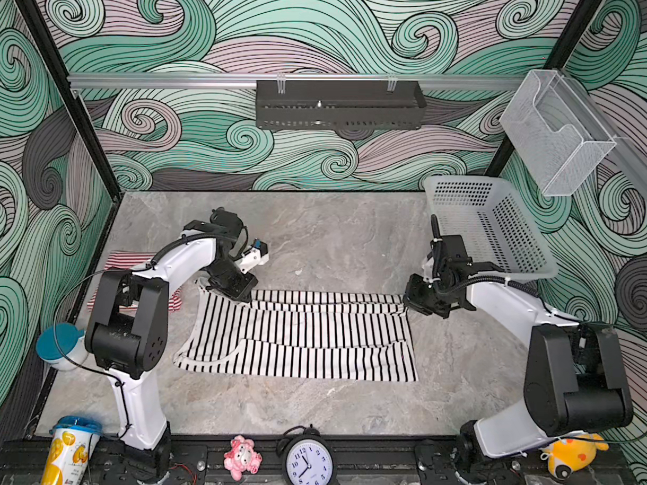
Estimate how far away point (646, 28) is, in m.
0.72
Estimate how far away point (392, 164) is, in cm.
120.2
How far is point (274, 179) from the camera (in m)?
1.23
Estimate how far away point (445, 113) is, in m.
1.07
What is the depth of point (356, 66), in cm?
96.1
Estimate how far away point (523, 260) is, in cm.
102.8
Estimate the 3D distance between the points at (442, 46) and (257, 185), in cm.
64.2
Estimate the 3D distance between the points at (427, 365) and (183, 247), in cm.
62.4
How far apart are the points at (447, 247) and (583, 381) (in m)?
0.32
